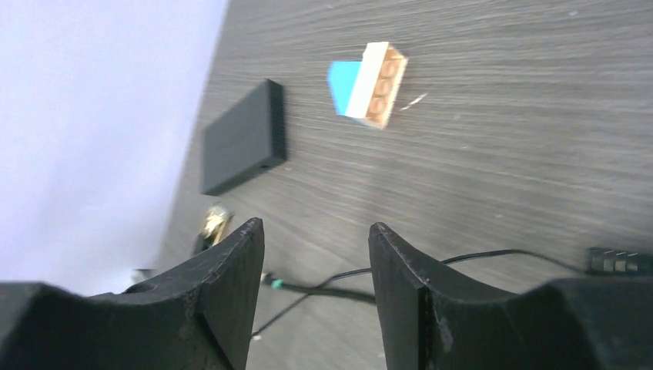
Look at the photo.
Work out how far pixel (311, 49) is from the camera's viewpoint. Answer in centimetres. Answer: 38 centimetres.
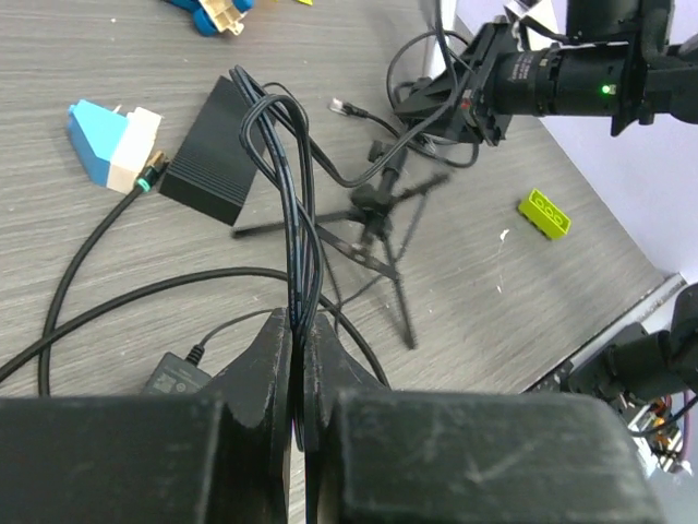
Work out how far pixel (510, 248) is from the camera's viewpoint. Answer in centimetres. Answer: 58 centimetres.
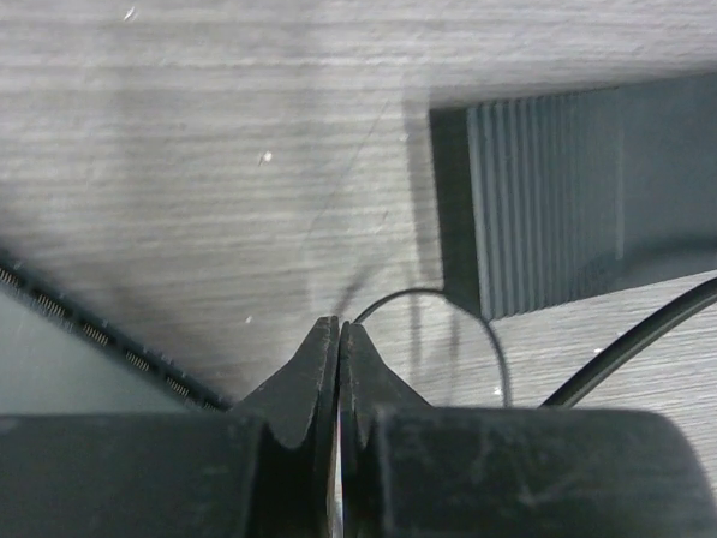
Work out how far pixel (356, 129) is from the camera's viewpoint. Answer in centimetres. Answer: 17 centimetres.
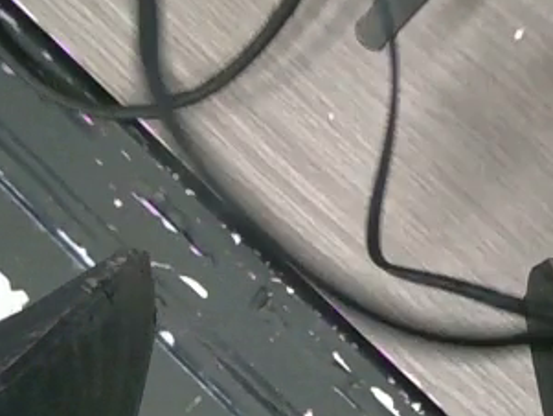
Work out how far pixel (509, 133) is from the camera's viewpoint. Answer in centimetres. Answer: 29 centimetres.
